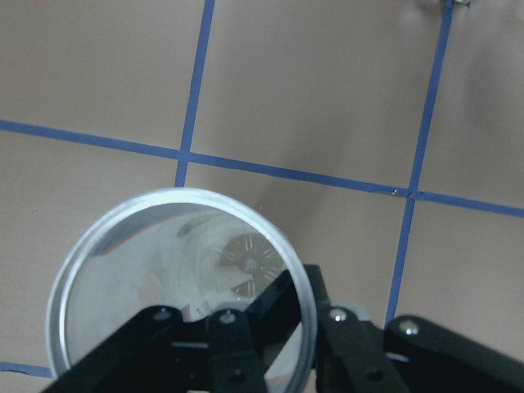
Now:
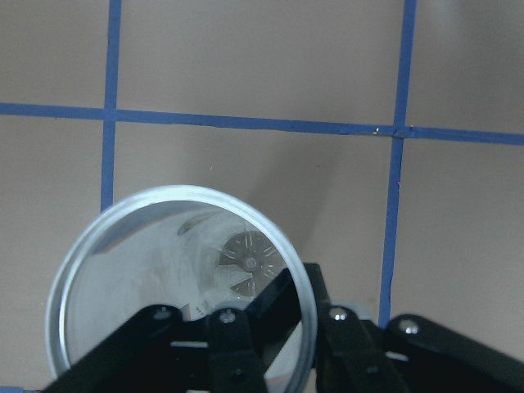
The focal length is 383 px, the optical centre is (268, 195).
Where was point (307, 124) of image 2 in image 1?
[340, 180]
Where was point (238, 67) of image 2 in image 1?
[291, 129]
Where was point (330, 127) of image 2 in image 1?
[358, 184]
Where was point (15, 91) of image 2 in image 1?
[109, 128]
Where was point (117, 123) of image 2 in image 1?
[189, 163]
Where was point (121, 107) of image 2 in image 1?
[194, 151]
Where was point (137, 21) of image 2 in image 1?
[214, 84]
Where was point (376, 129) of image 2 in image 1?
[394, 190]
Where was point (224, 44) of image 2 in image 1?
[282, 110]
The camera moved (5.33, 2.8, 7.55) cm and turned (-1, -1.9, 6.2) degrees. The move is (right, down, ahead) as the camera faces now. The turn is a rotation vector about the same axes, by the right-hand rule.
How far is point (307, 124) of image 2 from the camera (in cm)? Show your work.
In image 1: (340, 180)
Lens distortion: small
Without the rotation = (340, 180) rotated by (1, 1.9, -6.2) degrees = (351, 165)
Shift in x = 351 - 307 = 44 px
Pixels from centre = 351 - 268 = 83 px
Depth = (focal length * move right - pixels from centre * move ahead) / shift = (383 * 5.33 - 83 * 7.55) / 44 = (2041.39 - 626.65) / 44 = 1414.74 / 44 = 32.2 cm
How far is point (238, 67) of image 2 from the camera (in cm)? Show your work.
In image 1: (291, 129)
Lens distortion: small
Without the rotation = (291, 129) rotated by (1, 1.9, -6.2) degrees = (296, 119)
Shift in x = 296 - 238 = 58 px
Pixels from centre = 296 - 268 = 28 px
Depth = (focal length * move right - pixels from centre * move ahead) / shift = (383 * 5.33 - 28 * 7.55) / 58 = (2041.39 - 211.4) / 58 = 1829.99 / 58 = 31.6 cm
